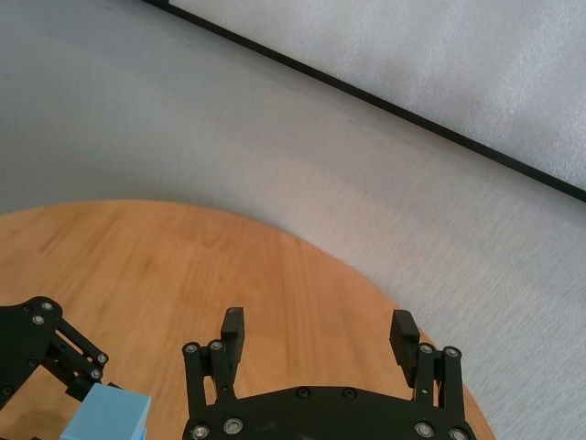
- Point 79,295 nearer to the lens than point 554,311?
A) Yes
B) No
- A
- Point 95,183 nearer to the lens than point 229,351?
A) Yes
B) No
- B
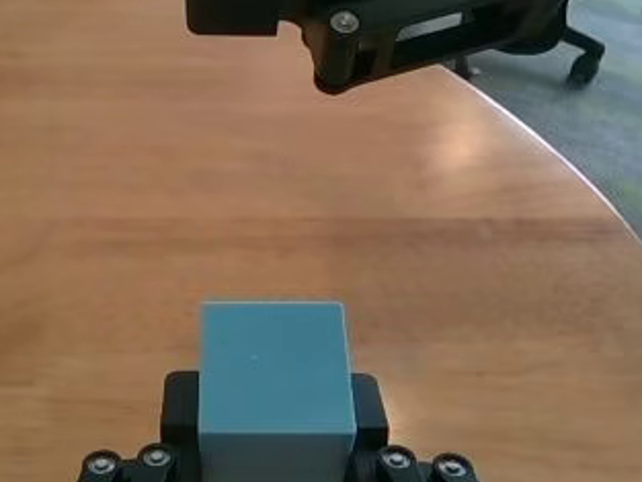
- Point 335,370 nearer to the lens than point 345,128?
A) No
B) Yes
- B
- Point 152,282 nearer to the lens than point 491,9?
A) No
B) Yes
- A
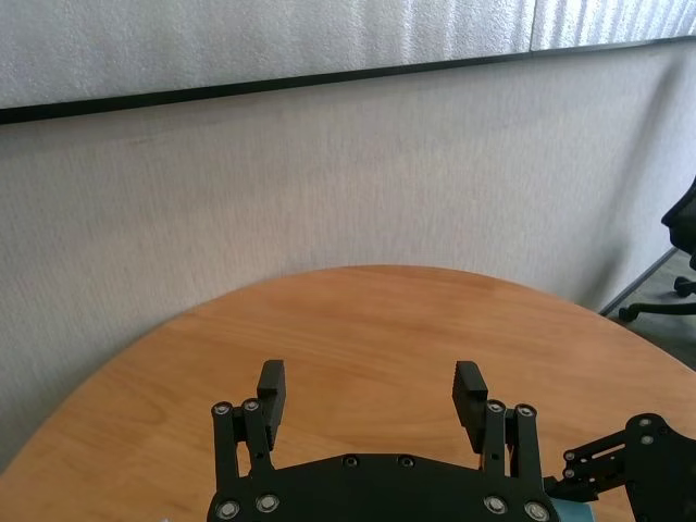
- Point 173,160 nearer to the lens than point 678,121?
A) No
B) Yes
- B
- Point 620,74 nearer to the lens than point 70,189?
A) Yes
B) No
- B
